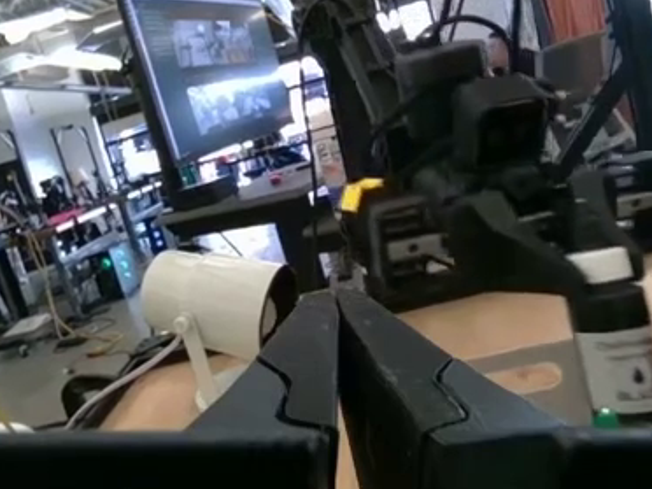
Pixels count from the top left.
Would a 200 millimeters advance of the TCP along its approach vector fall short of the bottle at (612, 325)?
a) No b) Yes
a)
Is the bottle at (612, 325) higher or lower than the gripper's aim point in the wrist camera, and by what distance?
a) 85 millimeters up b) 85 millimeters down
b)
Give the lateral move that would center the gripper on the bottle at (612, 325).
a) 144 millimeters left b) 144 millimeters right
b)
